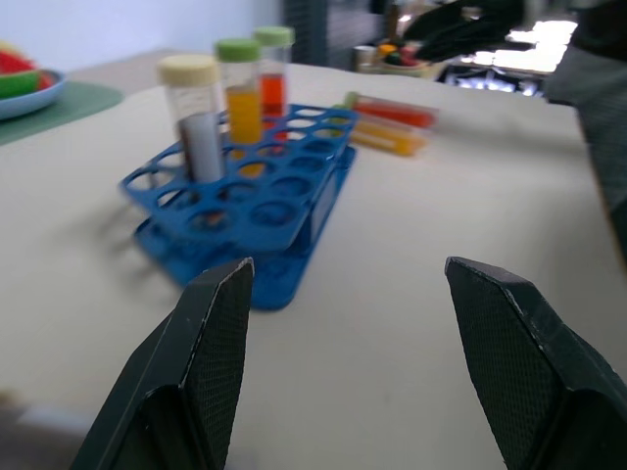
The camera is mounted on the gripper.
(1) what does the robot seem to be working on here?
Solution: it looks like capped tubes of colored stuff are being put into a rack.
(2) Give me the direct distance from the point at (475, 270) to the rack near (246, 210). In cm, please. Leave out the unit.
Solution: 17.3
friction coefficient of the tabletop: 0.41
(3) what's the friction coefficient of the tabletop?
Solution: 0.41
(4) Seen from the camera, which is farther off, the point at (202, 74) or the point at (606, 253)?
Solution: point at (606, 253)
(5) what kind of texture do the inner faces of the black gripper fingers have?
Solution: a fine, grid-like texture
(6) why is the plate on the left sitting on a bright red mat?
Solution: the mat under the plate is actually green, not red.
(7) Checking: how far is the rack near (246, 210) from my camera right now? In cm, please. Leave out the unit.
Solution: 23.9
